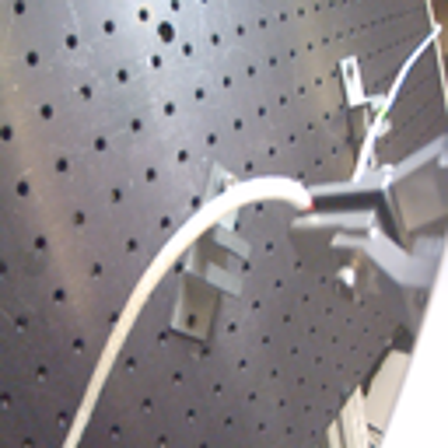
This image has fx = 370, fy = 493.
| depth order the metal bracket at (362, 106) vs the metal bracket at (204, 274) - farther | the metal bracket at (362, 106) |
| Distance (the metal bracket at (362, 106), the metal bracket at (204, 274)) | 8 inches |
